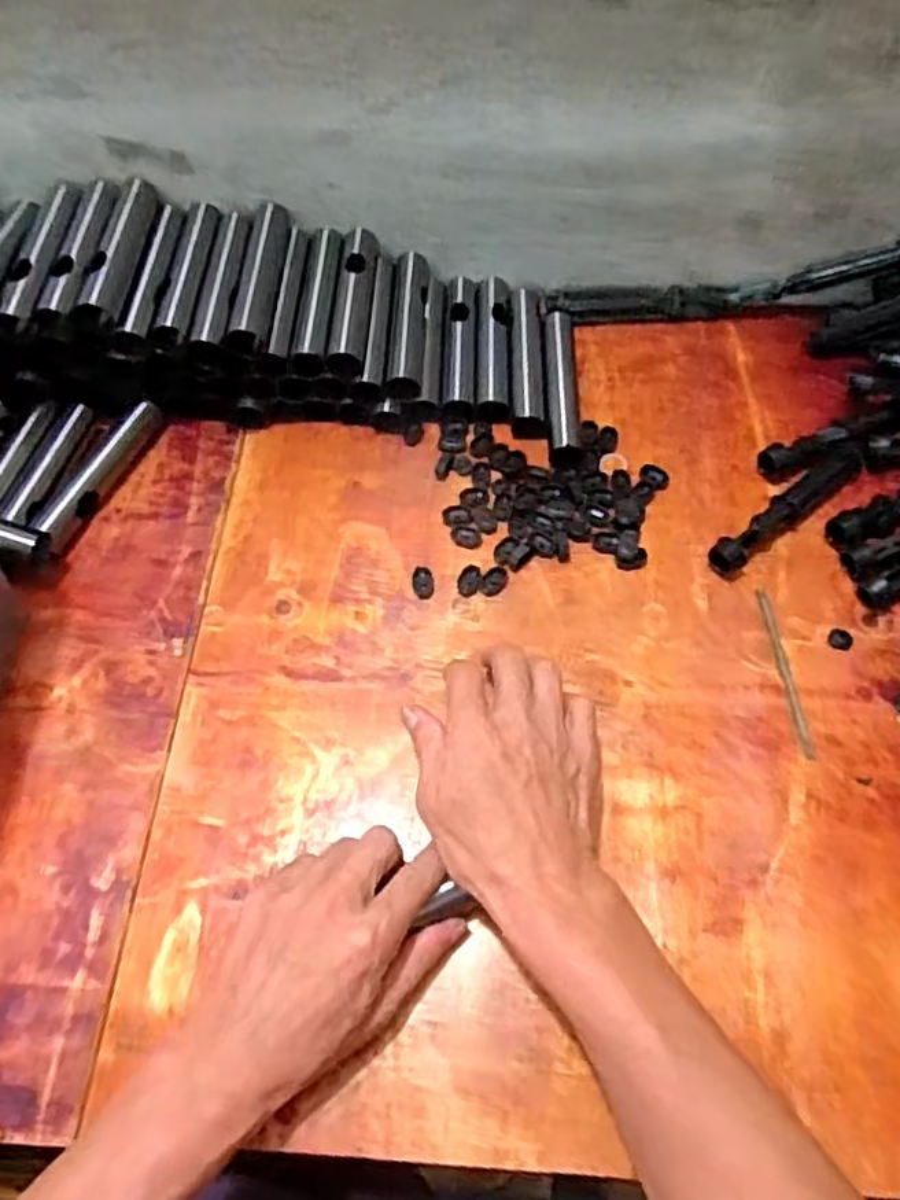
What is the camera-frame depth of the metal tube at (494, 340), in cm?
63.7
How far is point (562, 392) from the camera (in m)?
0.60
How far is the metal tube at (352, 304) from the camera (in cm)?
60.5
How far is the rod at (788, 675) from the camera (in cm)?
50.3
